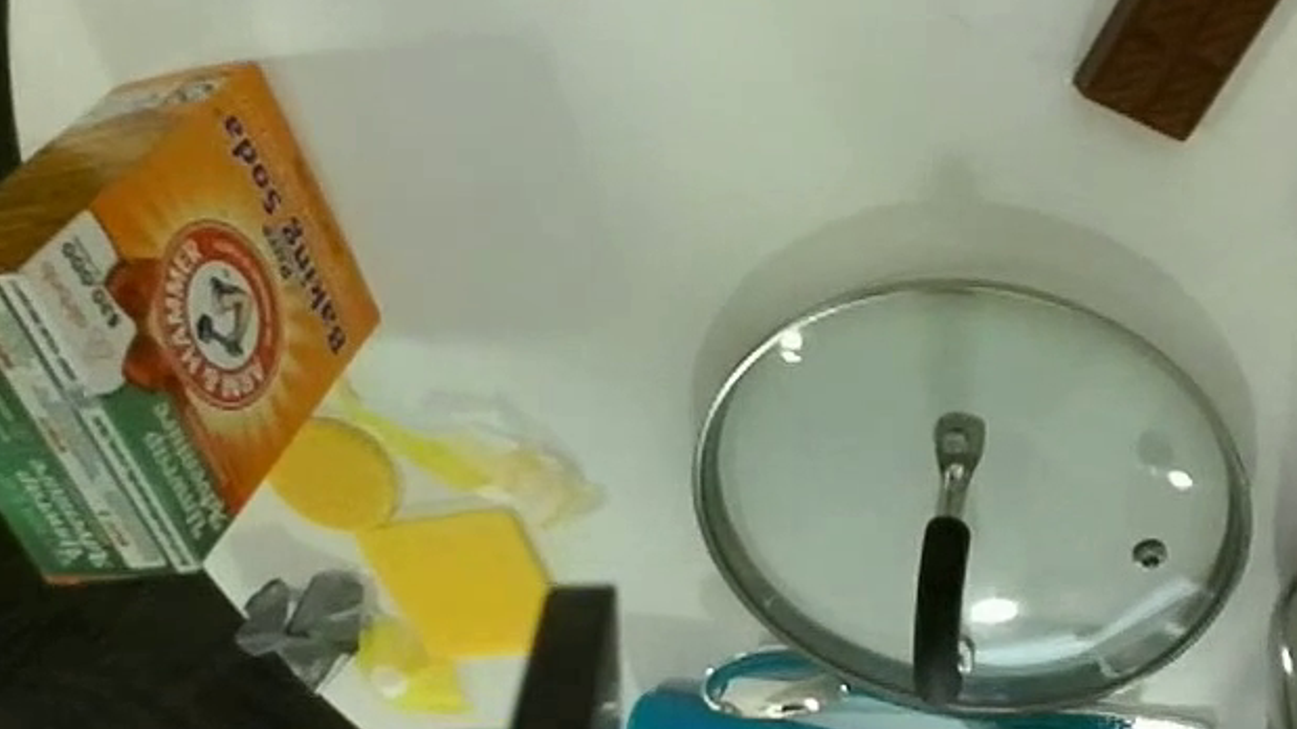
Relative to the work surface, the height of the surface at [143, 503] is 12 centimeters.
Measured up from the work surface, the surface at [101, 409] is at 12 centimeters.
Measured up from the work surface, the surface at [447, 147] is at 0 centimeters.
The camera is 38 centimeters above the work surface.
